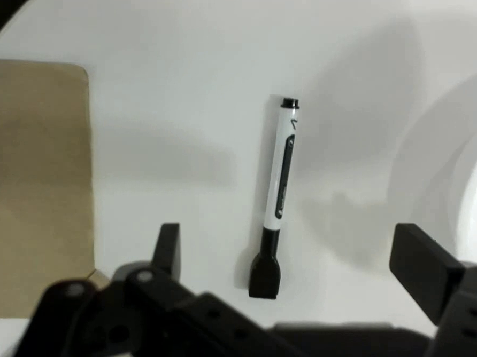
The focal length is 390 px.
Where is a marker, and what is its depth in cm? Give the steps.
Location: (277, 198)
Edge pixels: (262, 298), (287, 97)
Span in the image = sqrt((287 - 262)^2 + (298 - 97)^2) = 203 px
Physical span: about 12.0 cm
Depth = focal length * physical span / span in the image = 390 * 12.0 / 203 = 23.1 cm
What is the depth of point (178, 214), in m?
0.234
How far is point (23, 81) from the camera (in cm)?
21.3
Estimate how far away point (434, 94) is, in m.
0.211
